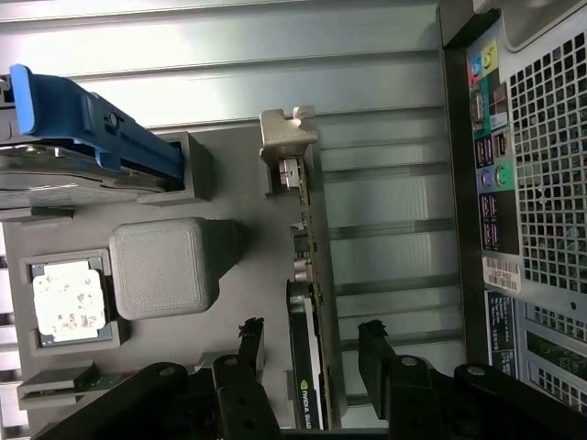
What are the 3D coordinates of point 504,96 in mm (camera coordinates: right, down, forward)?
(117, -71, 197)

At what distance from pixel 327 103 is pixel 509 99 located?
0.358 feet

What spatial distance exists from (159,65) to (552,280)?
269mm

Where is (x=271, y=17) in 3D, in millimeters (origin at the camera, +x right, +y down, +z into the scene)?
(-14, -142, 246)

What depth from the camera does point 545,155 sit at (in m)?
0.176

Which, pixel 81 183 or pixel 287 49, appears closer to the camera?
pixel 81 183

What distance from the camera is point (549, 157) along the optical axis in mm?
169

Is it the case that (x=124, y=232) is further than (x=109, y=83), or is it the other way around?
(x=109, y=83)

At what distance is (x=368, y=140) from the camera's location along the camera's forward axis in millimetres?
249

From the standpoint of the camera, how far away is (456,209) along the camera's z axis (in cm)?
23.4

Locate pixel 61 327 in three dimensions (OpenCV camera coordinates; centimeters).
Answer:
(-14.8, 6.6, 22.9)

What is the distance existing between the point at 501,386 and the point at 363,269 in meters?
0.161

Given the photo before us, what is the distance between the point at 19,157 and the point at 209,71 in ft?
0.569

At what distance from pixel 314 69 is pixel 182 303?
7.84 inches

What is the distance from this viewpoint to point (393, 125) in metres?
0.249

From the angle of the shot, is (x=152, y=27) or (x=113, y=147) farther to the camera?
(x=152, y=27)

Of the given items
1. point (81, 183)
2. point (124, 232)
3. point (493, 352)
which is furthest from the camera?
point (493, 352)

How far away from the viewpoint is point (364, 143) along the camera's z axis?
0.249 m

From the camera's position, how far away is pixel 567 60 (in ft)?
0.509

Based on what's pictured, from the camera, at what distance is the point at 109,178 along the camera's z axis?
5.35 inches

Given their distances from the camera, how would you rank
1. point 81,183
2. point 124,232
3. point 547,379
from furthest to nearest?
point 547,379
point 81,183
point 124,232

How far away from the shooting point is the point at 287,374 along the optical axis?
0.244m

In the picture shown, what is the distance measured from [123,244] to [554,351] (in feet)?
0.762
